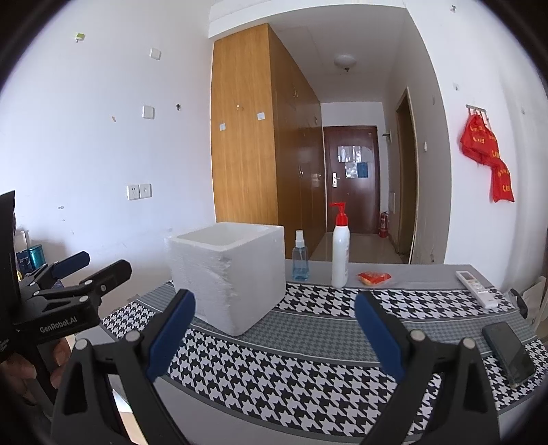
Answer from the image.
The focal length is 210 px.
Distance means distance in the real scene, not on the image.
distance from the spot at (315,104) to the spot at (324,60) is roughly 1.12 meters
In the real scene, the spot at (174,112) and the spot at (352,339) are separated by 1.64 meters, point to point.
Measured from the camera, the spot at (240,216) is 1.72 meters away.
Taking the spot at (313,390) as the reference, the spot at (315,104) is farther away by 2.80 meters.
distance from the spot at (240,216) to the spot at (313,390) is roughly 1.58 meters
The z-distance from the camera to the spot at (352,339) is 0.30 meters.
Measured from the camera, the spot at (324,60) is 1.89 meters away.
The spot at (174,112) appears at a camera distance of 1.21 meters.
